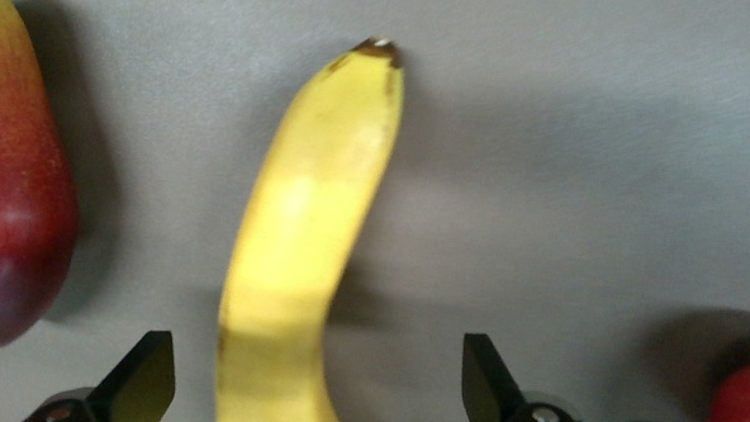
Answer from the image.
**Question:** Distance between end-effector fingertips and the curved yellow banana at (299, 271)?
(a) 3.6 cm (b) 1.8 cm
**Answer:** (a)

